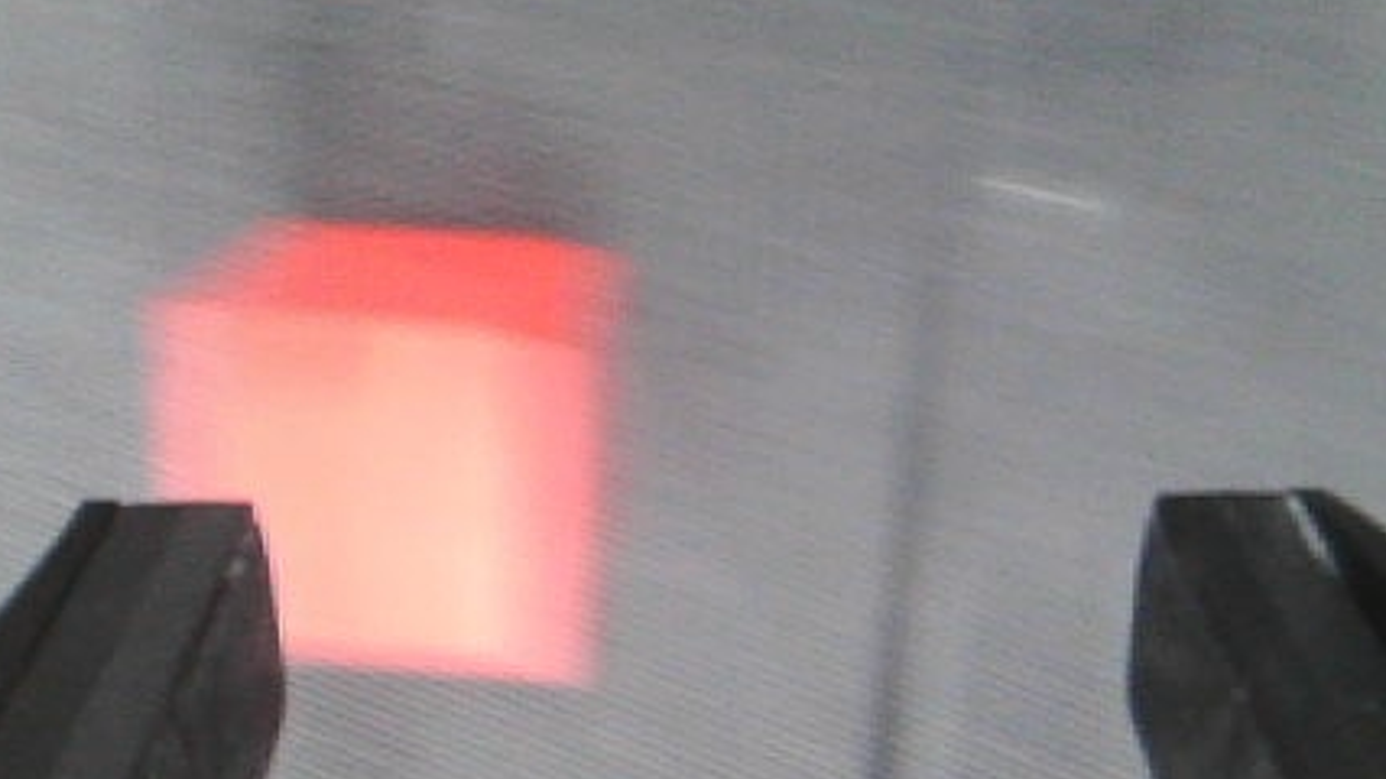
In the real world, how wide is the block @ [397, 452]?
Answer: 2.1 in
